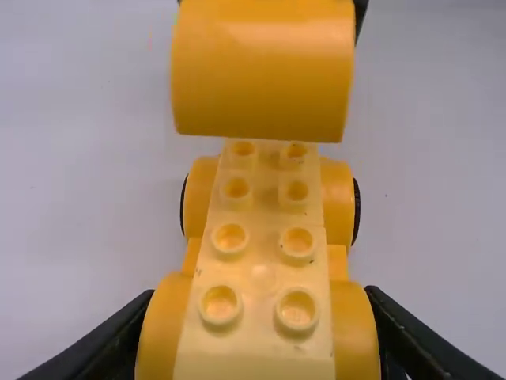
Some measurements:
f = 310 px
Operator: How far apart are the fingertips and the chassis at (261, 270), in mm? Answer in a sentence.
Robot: Distance from the claw tips to the chassis at (261, 270) is estimated at 25 mm.
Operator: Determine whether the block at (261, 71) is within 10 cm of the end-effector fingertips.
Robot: yes
